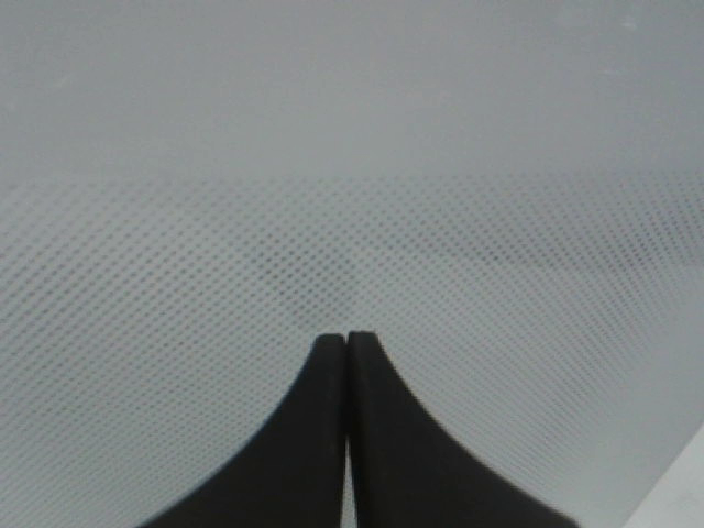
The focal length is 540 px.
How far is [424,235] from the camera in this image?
0.657 ft

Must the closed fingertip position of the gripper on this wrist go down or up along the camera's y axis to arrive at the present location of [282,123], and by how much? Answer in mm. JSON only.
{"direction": "up", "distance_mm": 70}

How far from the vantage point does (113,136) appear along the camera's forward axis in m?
0.17

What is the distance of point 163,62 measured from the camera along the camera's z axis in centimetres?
16.5

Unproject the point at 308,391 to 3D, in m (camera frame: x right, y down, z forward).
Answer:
(-0.007, 0.026, 0.092)

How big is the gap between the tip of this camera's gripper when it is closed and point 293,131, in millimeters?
91

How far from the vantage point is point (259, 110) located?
17.5 cm

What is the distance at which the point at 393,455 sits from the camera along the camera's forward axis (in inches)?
2.88

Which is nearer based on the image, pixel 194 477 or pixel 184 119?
pixel 184 119

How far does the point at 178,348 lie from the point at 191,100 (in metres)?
0.09

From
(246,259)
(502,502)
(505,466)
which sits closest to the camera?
(502,502)

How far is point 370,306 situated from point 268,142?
72 millimetres

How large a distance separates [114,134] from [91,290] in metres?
0.05

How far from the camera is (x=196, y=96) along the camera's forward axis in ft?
0.56

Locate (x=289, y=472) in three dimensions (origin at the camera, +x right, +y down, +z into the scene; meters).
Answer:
(-0.008, 0.030, 0.070)

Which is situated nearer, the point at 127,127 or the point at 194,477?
the point at 127,127

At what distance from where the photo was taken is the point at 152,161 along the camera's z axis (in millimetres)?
173

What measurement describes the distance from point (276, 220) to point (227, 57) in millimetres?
54

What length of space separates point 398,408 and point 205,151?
11.8 centimetres

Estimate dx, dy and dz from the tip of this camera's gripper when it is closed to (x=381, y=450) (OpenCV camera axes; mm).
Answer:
(4, -3, -46)

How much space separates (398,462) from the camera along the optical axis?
0.234 feet

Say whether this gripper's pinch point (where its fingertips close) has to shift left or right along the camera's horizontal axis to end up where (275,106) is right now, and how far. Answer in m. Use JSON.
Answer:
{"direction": "left", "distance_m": 0.024}

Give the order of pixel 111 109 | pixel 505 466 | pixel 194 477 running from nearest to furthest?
pixel 111 109 < pixel 194 477 < pixel 505 466

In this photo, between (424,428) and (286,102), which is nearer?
(424,428)

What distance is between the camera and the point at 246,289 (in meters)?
0.19

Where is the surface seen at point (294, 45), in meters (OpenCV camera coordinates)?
(-0.017, -0.061, 0.171)

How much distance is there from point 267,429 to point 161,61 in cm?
12.5
